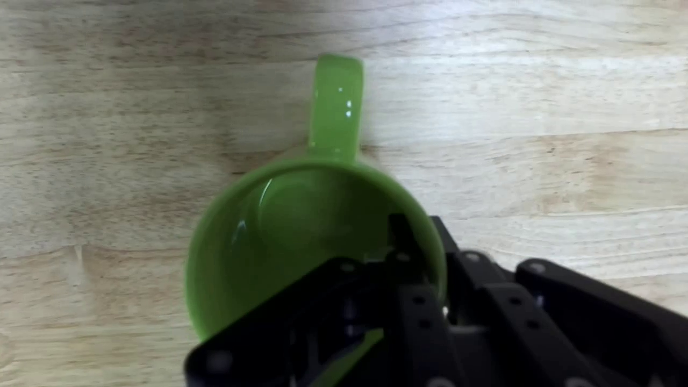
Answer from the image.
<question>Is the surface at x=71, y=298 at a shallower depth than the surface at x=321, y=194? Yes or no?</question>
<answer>No.</answer>
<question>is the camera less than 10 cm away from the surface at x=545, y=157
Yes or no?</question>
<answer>No.</answer>
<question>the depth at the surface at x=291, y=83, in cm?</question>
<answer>23.0 cm.</answer>
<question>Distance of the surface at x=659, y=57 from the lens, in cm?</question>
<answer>24.2 cm.</answer>
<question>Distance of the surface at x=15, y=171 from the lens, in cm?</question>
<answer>23.0 cm.</answer>
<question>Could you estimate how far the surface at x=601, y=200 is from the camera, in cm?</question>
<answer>26.2 cm.</answer>
